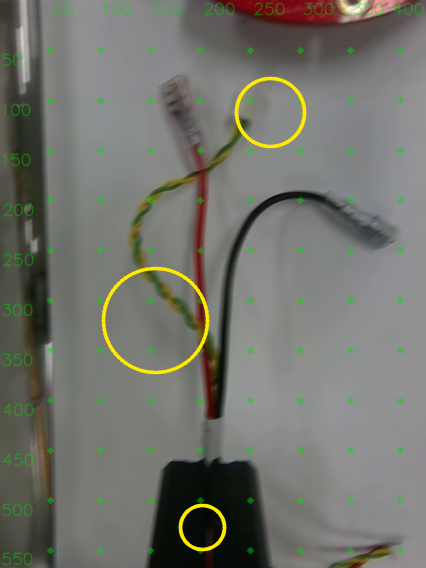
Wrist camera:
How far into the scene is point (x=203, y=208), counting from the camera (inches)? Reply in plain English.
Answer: Around 4.3 in.
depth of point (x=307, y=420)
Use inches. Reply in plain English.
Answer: Roughly 5.2 in from the viewpoint.
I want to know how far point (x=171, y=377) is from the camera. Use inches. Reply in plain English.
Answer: 5.0 in or so.
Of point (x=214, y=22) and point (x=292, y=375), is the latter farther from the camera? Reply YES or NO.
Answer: YES
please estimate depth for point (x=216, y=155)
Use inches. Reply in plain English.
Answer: About 4.2 in.
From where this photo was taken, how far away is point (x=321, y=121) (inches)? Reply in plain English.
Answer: About 4.0 in from the camera.
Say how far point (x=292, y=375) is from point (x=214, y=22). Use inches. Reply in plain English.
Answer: 4.0 in or so.
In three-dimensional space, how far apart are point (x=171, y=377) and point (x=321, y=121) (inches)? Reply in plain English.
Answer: 3.4 in
